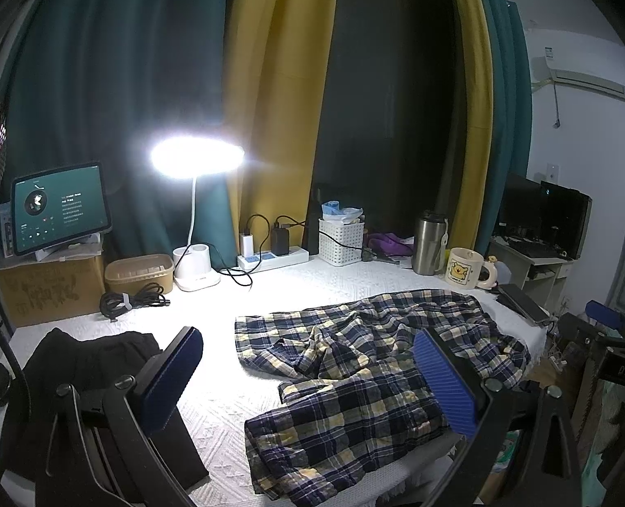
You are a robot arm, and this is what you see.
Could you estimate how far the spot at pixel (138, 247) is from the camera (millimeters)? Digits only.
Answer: 509
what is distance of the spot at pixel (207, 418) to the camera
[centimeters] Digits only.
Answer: 23.1
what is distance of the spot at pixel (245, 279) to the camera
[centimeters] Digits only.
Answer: 58.2
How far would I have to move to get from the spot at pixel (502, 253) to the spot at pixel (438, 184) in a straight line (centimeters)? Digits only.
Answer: 58.9
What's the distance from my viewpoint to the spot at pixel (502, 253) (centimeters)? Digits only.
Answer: 105.3
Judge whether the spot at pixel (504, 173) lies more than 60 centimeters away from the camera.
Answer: Yes.
